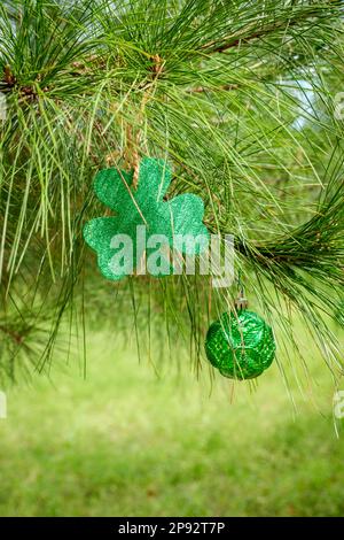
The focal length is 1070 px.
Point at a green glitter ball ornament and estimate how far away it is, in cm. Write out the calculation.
Pixel: (240, 345)
Edge pixels: (208, 332), (273, 357)
Size in pixels = √((273 − 208)² + (357 − 332)²) = 70 px
Physical size ≈ 6.1 cm
Depth = focal length × physical size ÷ size in pixels = 1070 × 6.1 ÷ 70 = 93.2 cm
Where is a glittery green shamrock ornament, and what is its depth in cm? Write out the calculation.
Pixel: (142, 222)
Edge pixels: (94, 249), (193, 194)
Size in pixels = √((193 − 94)² + (249 − 194)²) = 113 px
Physical size ≈ 9.1 cm
Depth = focal length × physical size ÷ size in pixels = 1070 × 9.1 ÷ 113 = 86.2 cm
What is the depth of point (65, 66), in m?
0.885
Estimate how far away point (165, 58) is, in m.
0.921
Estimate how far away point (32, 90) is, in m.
0.876
